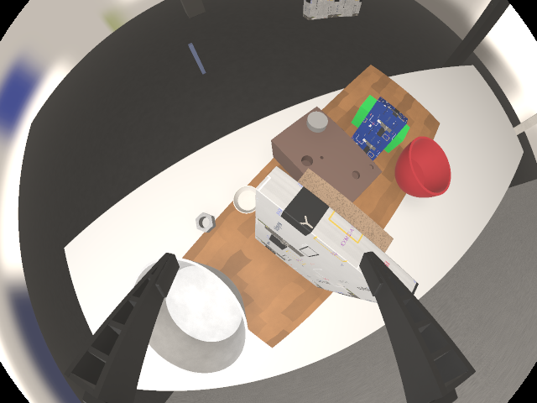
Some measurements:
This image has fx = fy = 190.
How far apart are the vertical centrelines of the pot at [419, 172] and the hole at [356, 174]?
about 6.4 inches
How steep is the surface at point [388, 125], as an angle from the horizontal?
about 66°
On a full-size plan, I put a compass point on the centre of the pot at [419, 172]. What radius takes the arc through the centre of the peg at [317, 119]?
about 9.0 inches
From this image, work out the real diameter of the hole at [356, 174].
about 0.5 inches
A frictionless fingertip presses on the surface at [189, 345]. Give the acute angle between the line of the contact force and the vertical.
about 75°
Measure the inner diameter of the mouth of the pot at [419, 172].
about 4.1 inches
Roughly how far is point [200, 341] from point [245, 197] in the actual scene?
about 12.2 inches
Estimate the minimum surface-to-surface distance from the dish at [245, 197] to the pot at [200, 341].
about 4.3 inches
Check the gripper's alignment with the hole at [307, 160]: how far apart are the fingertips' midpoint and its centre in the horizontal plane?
about 5.1 inches
